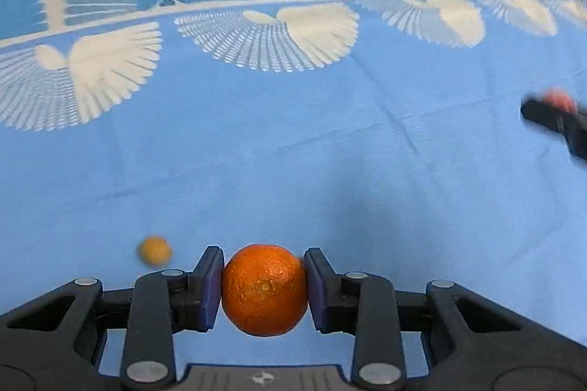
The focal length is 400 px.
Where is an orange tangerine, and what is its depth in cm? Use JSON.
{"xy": [264, 290], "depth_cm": 12.3}
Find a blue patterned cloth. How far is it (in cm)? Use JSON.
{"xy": [331, 151], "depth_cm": 42.6}
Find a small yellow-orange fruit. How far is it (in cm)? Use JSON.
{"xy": [155, 249], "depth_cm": 32.8}
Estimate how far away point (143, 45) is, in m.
0.49
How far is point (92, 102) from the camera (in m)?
0.44
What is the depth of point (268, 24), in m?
0.55
